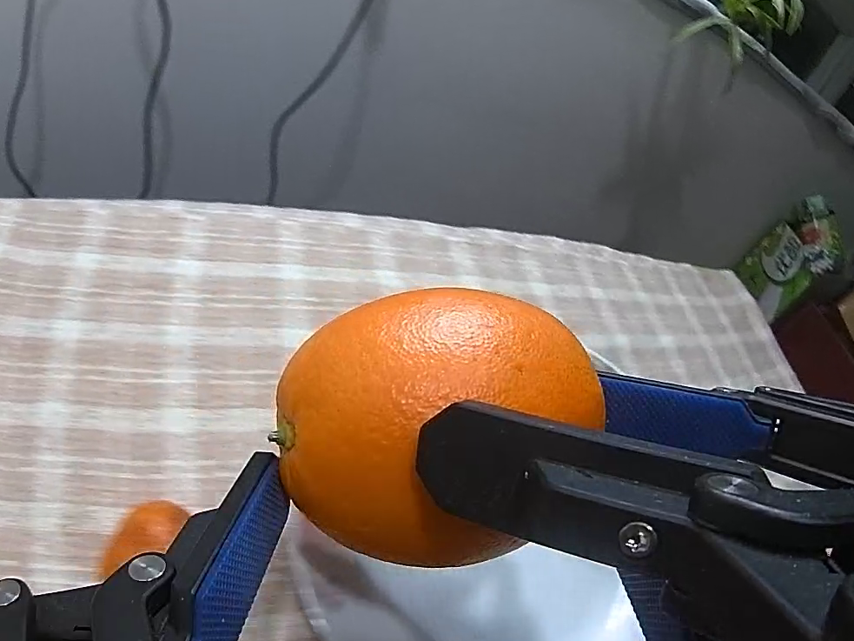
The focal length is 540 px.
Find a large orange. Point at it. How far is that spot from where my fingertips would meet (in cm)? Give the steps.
Where the fingertips would meet: at (440, 458), depth ≈ 13.1 cm
Large orange: at (357, 394), depth ≈ 9.3 cm
Ahead = object depth - fingertip depth = 9.3 - 13.1 = -3.8 cm
Right of the fingertips ≈ -1.5 cm
Down from the fingertips ≈ -2.1 cm
Total distance = √(ahead² + right² + down²) = √((-3.8)² + (-1.5)² + (-2.1)²) = 4.6 cm
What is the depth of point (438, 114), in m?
0.448
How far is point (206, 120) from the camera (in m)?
0.383
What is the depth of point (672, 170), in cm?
58.6
